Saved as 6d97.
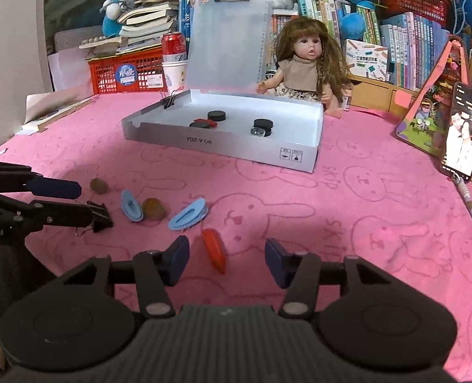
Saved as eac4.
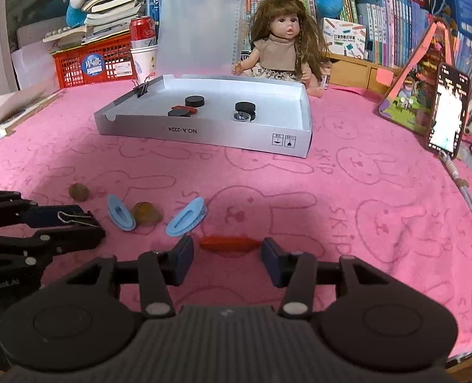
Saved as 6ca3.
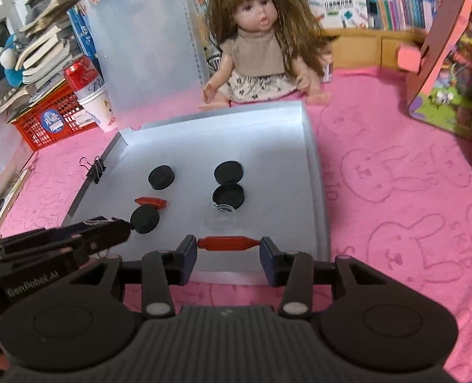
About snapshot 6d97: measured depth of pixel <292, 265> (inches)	3.7
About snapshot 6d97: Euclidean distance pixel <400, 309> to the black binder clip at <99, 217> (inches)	8.8
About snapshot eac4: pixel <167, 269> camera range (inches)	3.5
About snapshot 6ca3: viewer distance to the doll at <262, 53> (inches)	12.8
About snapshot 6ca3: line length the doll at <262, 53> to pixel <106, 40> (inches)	12.1
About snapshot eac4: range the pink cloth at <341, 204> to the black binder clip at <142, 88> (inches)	15.1
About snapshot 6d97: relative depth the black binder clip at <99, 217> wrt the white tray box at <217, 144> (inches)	-4.2
